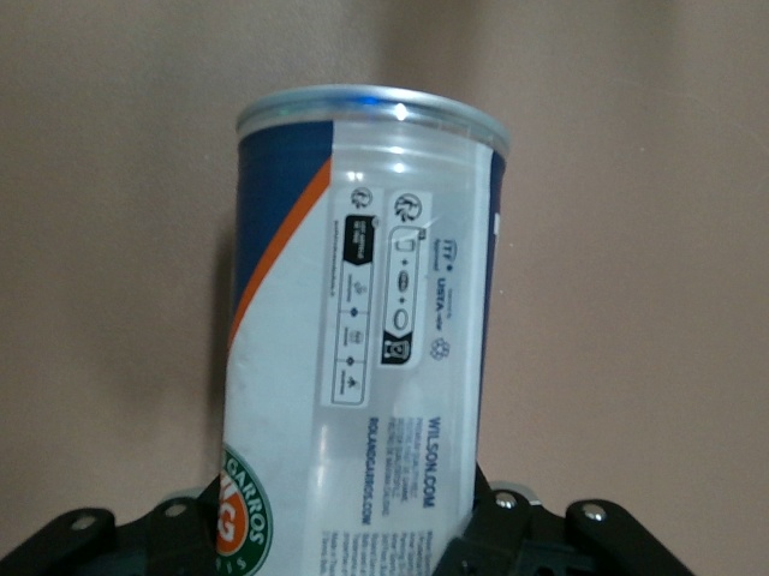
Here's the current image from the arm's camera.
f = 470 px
How should the TCP move, along its own three axes, to reach the can located at (369, 185)? [inches] No need to be exact.
right 0 inches / up 3 inches / back 2 inches
